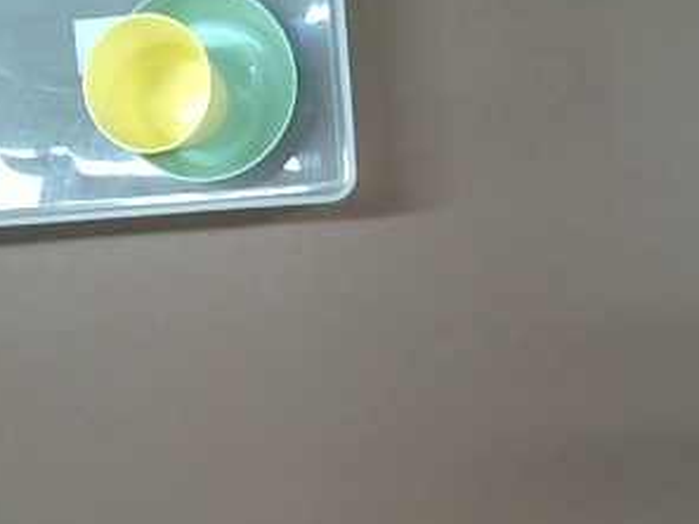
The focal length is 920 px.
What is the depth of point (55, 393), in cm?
63.6
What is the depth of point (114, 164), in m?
0.616
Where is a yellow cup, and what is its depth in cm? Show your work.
Position in the image: (157, 95)
Opposite edges: (115, 26), (183, 145)
Span in pixels = sqrt((183 - 115)**2 + (145 - 26)**2) = 137 px
Actual span ~ 7.6 cm
Depth = focal length * actual span / span in pixels = 920 * 7.6 / 137 = 51.0 cm
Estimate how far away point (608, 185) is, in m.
0.599
